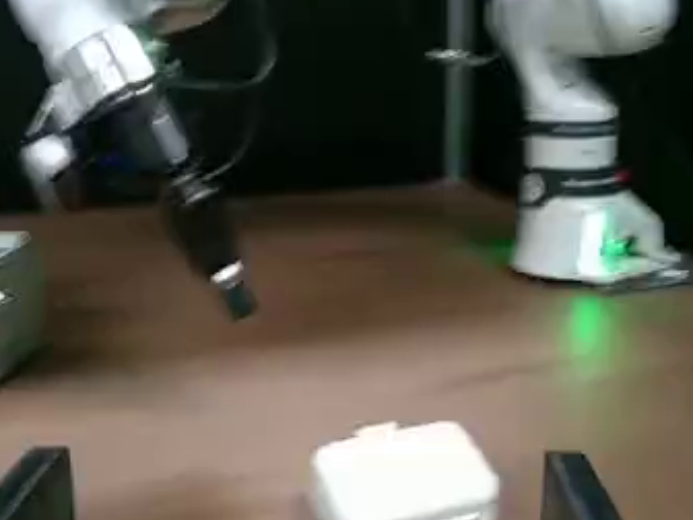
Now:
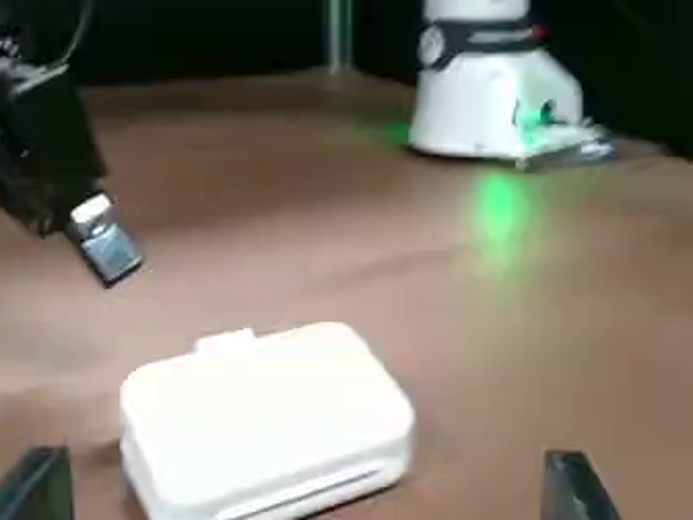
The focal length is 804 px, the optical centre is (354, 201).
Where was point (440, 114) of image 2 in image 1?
[539, 243]
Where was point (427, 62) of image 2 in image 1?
[528, 201]
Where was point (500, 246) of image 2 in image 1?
[583, 361]
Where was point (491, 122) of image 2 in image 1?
[582, 252]
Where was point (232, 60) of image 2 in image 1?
[364, 177]
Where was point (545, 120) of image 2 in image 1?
[627, 252]
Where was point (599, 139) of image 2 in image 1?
[677, 265]
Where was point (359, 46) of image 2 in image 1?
[475, 163]
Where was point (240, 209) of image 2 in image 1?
[377, 322]
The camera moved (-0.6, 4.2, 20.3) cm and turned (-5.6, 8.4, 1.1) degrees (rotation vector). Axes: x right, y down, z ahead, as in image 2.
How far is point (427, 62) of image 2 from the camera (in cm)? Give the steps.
In image 1: (528, 201)
Lens distortion: small
Without the rotation = (528, 201) rotated by (5.6, -8.4, -1.1) degrees = (407, 121)
Shift in y = 121 - 62 = 59 px
Pixels from centre = 121 - 201 = -80 px
Depth = (focal length × move down - pixels from centre × move ahead) / shift = (804 × 4.2 - (-80) × 20.3) / 59 = (3376.8 - (-1624)) / 59 = 5000.8 / 59 = 84.8 cm
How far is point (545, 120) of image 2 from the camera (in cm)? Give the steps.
In image 1: (627, 252)
Lens distortion: small
Without the rotation = (627, 252) rotated by (5.6, -8.4, -1.1) degrees = (501, 169)
Shift in y = 169 - 120 = 49 px
Pixels from centre = 169 - 201 = -32 px
Depth = (focal length × move down - pixels from centre × move ahead) / shift = (804 × 4.2 - (-32) × 20.3) / 49 = (3376.8 - (-649.6)) / 49 = 4026.4 / 49 = 82.2 cm
